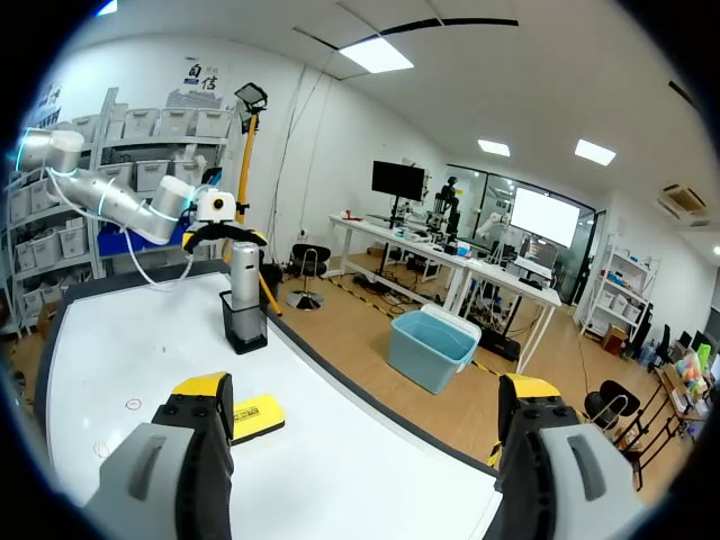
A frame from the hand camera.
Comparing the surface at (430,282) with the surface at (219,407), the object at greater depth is the surface at (430,282).
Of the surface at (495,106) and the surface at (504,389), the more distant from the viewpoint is the surface at (495,106).
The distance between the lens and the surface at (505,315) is 2.5 m.
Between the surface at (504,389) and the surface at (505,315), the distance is 3.0 m.
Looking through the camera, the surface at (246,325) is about 0.4 m away.
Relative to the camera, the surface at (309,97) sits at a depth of 2.3 m.
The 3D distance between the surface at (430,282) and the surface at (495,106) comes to 2.8 m.
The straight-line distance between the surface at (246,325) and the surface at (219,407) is 0.3 m.
